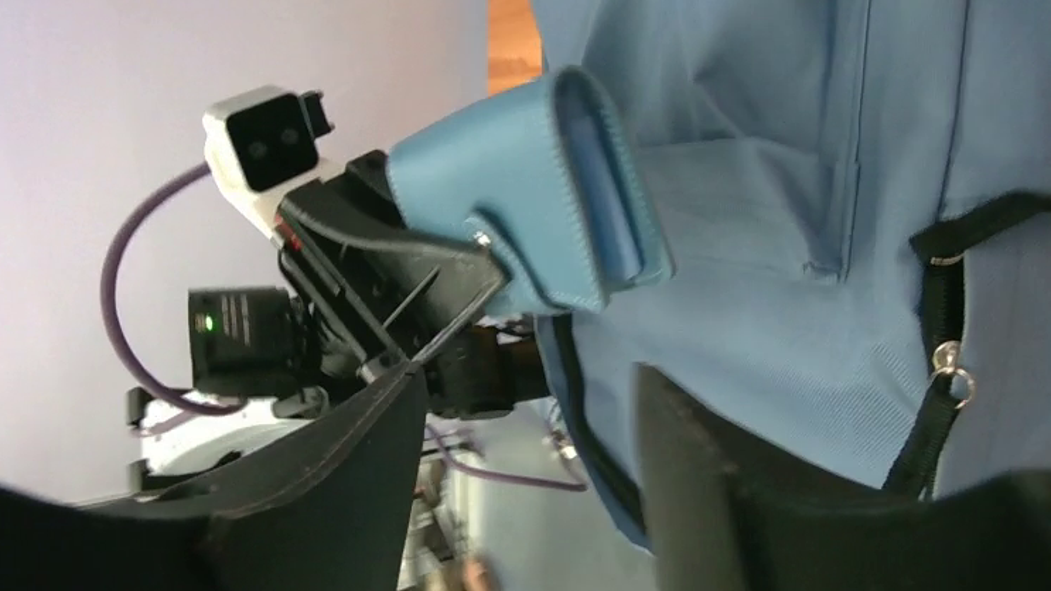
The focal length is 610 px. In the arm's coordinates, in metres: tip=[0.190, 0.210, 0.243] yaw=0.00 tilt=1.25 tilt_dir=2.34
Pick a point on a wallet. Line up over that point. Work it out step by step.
Wallet: pixel (497, 192)
Spot straight below the gripper: (872, 328)
Gap right in the image: about -0.058 m
Gap up in the image: about 0.047 m
Image right, in the arm's axes = (cos(yaw), sin(yaw)) = (cos(0.00), sin(0.00)) = (1.000, 0.000)
Image up, in the arm's axes = (-sin(yaw), cos(yaw)) = (0.000, 1.000)
Move = gap right * image right + gap up * image up = -0.058 * (1.000, 0.000) + 0.047 * (0.000, 1.000) = (-0.058, 0.047) m
New position = tip + move = (0.190, 0.210) + (-0.058, 0.047) = (0.132, 0.257) m
Length of the move = sqrt((-0.058)^2 + 0.047^2) = 0.075 m
Lined up to begin with (within 0.02 m)? 0.075 >= 0.02, so no
